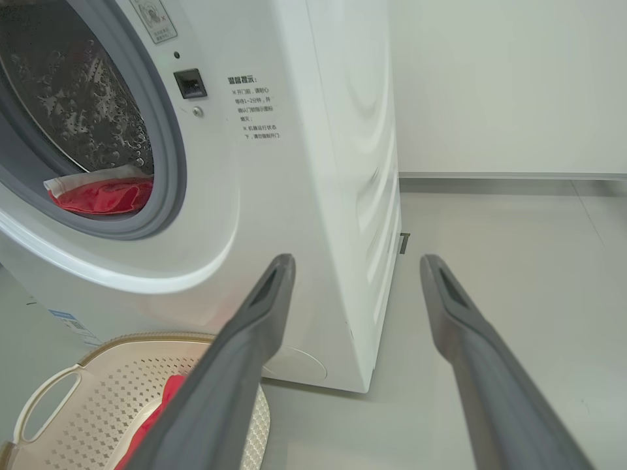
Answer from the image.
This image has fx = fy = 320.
Would you say the red clothes seen at x=100, y=195 is behind the point at x=216, y=152, depth-wise, from the camera's view? Return a boolean.

true

Let me know the depth of the basket seen at x=90, y=405. Use inches.

18.2

The point at x=286, y=406 or the point at x=292, y=123, which one's closer?

point at x=292, y=123

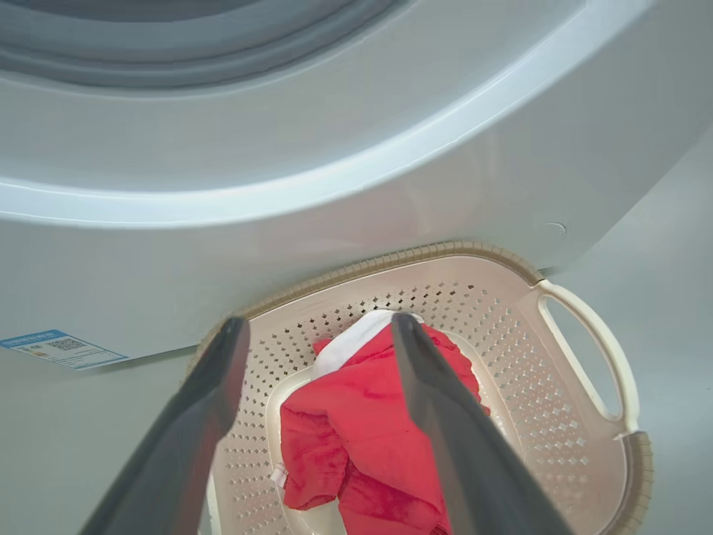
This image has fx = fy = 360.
Would you say the point at x=258, y=39 is behind the point at x=675, y=345, depth-wise, from the camera's view? Return a boolean.

false

Let me know the depth of the point at x=77, y=443. Use inches.

11.0

The point at x=443, y=418 or the point at x=104, y=126, which one's closer?

point at x=443, y=418

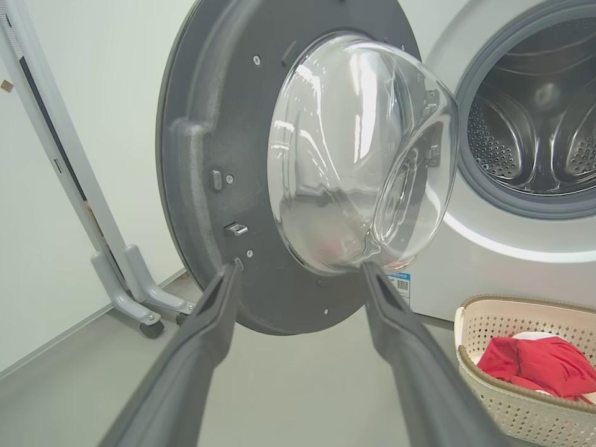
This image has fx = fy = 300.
Would you say the grey wheeled stand seen at x=139, y=292 is behind the point at x=61, y=187, depth-wise, from the camera's view? Return a boolean.

true

Let me know the depth of the point at x=235, y=251. Use inches.

10.8

The point at x=33, y=126 or the point at x=403, y=317, which one's closer?

point at x=403, y=317

